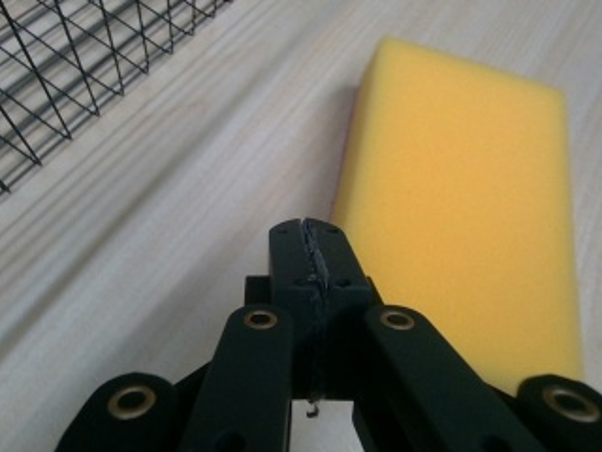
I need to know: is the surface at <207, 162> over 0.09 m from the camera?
Yes.

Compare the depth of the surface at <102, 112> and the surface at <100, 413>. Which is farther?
The surface at <102, 112>.

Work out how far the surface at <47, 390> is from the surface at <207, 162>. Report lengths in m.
Around 0.088 m.

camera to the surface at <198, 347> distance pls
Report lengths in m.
Around 0.124 m.

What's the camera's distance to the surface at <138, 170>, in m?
Around 0.140 m.

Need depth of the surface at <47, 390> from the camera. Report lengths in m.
Around 0.111 m.

